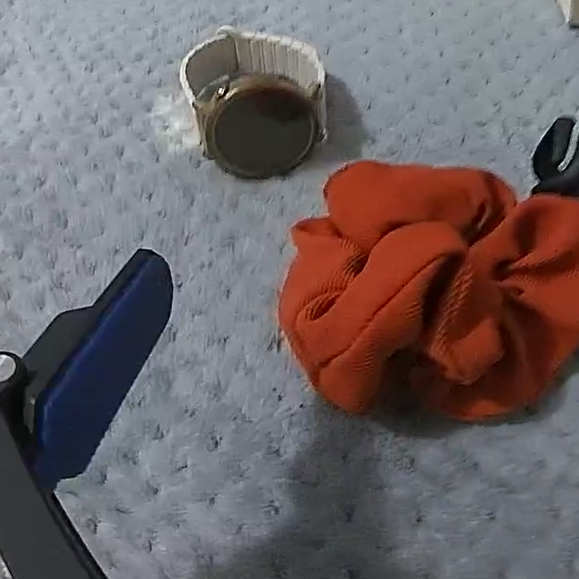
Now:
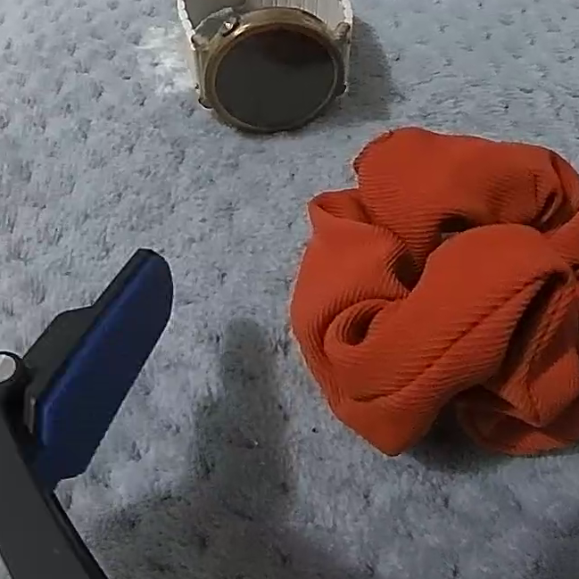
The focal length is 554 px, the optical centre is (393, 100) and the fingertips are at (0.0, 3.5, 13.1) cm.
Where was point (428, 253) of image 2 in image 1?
[371, 250]
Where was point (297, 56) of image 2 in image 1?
[286, 112]
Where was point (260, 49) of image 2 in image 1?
[252, 108]
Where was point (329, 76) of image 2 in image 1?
[308, 126]
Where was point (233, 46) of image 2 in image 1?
[225, 108]
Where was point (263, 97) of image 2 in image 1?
[256, 148]
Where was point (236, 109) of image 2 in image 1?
[235, 159]
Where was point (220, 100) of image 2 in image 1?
[221, 152]
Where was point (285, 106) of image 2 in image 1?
[275, 154]
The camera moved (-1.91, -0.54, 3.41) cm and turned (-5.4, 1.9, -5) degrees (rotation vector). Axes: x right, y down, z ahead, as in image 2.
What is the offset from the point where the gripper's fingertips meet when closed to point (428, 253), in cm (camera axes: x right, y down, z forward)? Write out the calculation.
In image 1: (371, 250)
Lens distortion: small
Without the rotation = (371, 250) rotated by (5.4, -1.9, 5) degrees = (343, 192)
Disparity in x = 343 − 428 = -85 px
Pixels from centre = 343 − 393 = -50 px
Depth = (focal length × move right − pixels from centre × move ahead) ÷ disparity = (554 × (-1.91) − (-50) × 3.41) ÷ (-85) = (-1058.14 − (-170.5)) ÷ (-85) = -887.64 ÷ (-85) = 10.4 cm
Right of the camera = (x − centre x) × depth ÷ focal length = (428 − 393) × 10.4 ÷ 554 = 0.7 cm
Down from the camera = (y − centre y) × depth ÷ focal length = (253 − 100) × 10.4 ÷ 554 = 2.9 cm
From the fingertips = (right, down, depth) − fingertips = (0.7, 2.9, 10.4) − (0.0, 3.5, 13.1) = (0.7, -0.6, -2.7) cm
Between the fingers? maybe
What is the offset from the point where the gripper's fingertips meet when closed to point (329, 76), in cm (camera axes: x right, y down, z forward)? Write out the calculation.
In image 1: (308, 126)
Lens distortion: small
Without the rotation = (308, 126) rotated by (5.4, -1.9, 5) degrees = (289, 65)
Disparity in x = 289 − 329 = -40 px
Pixels from centre = 289 − 393 = -104 px
Depth = (focal length × move right − pixels from centre × move ahead) ÷ disparity = (554 × (-1.91) − (-104) × 3.41) ÷ (-40) = (-1058.14 − (-354.64)) ÷ (-40) = -703.5 ÷ (-40) = 17.6 cm
Right of the camera = (x − centre x) × depth ÷ focal length = (329 − 393) × 17.6 ÷ 554 = -2.0 cm
Down from the camera = (y − centre y) × depth ÷ focal length = (76 − 100) × 17.6 ÷ 554 = -0.8 cm
From the fingertips = (right, down, depth) − fingertips = (-2.0, -0.8, 17.6) − (0.0, 3.5, 13.1) = (-2.0, -4.3, 4.5) cm
Between the fingers? no
